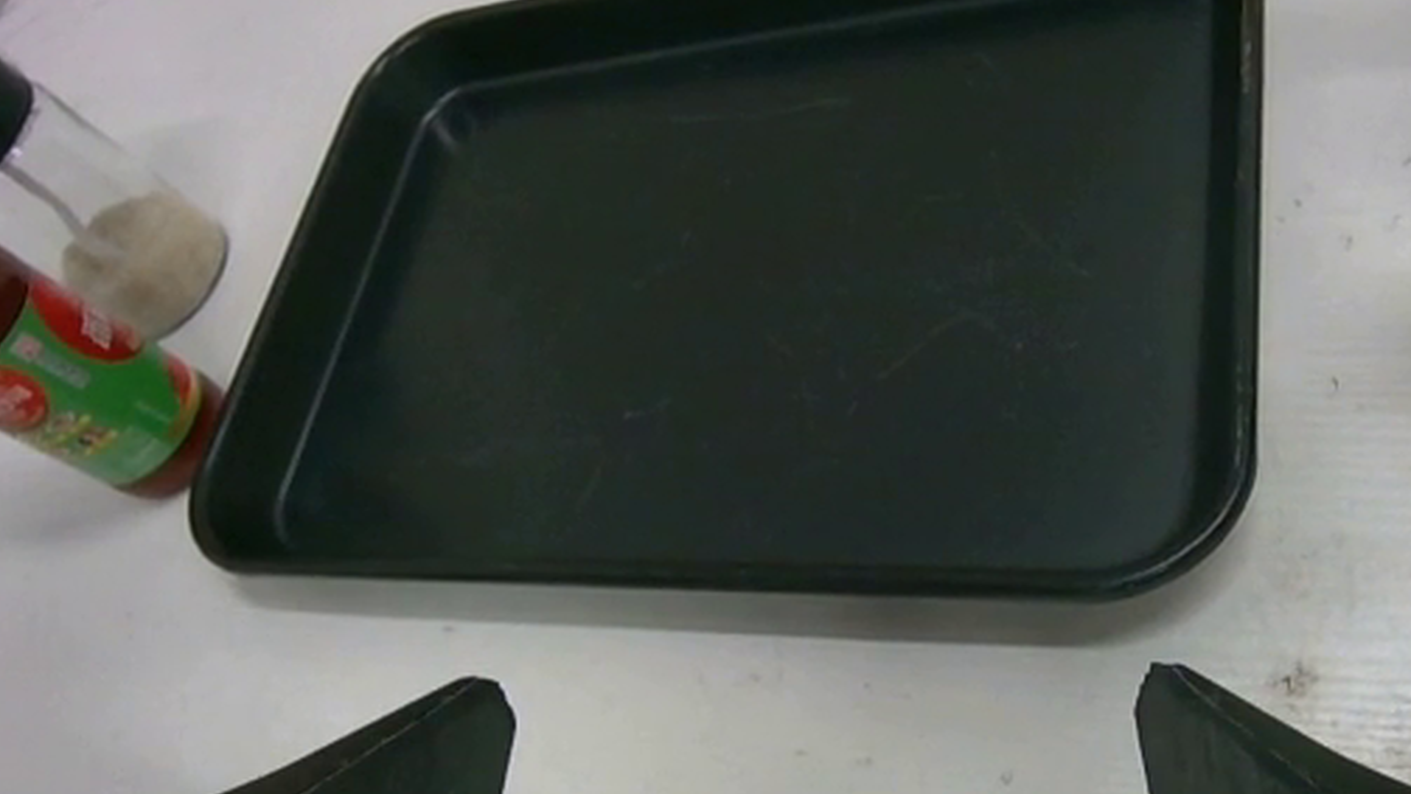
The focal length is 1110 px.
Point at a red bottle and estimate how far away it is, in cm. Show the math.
Location: (51, 374)
Endpoints: (28, 443), (93, 313)
Span in pixels = √((93 − 28)² + (443 − 313)²) = 145 px
Physical span ≈ 4.9 cm
Depth = focal length × physical span / span in pixels = 1110 × 4.9 / 145 = 37.5 cm
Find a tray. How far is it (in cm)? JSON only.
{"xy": [826, 265], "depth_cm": 35.0}
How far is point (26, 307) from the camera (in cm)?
34.5
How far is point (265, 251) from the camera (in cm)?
45.4
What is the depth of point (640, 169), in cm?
39.7
